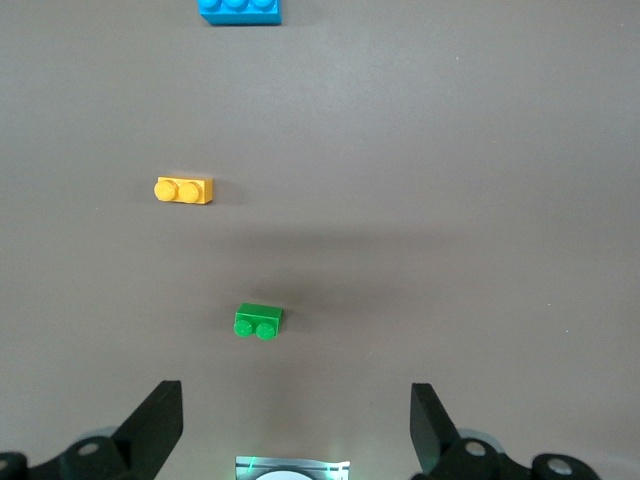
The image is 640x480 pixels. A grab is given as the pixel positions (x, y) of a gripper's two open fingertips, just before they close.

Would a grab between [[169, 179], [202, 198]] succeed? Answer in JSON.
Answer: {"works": false, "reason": "too_narrow"}

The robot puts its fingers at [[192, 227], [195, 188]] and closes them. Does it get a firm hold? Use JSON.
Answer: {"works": false, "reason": "finger_hits_object"}

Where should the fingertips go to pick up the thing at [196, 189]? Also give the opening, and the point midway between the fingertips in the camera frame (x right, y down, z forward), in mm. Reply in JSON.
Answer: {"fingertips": [[185, 170], [186, 206]], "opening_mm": 49, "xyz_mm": [-187, -76, 527]}

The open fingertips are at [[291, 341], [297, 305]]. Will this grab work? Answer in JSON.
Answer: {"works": false, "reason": "misses"}

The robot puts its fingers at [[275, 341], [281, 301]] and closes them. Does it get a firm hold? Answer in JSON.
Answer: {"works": true}

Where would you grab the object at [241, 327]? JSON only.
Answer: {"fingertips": [[258, 294], [260, 343]]}

